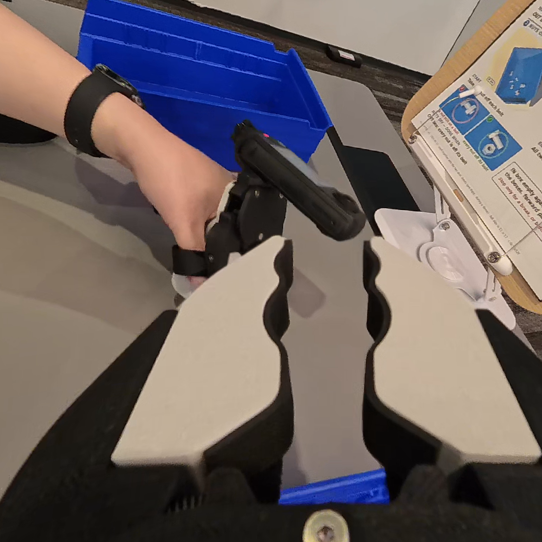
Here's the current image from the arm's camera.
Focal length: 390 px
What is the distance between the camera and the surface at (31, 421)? roughly 31.3 centimetres
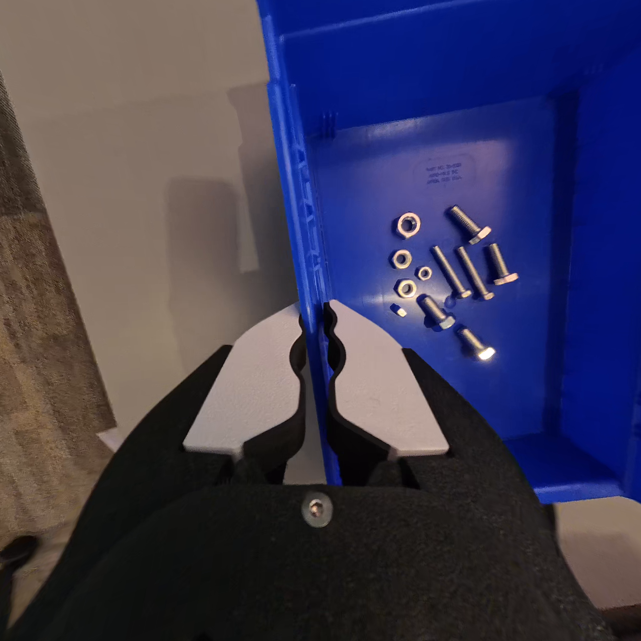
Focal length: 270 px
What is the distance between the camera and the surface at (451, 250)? roughly 20.0 centimetres
